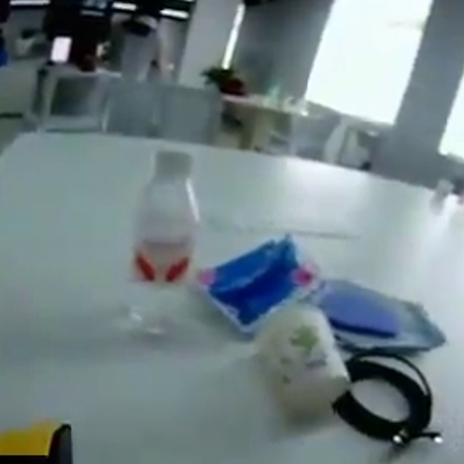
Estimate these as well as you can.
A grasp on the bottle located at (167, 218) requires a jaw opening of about 50 mm.
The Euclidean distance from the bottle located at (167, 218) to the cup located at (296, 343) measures 149 mm.
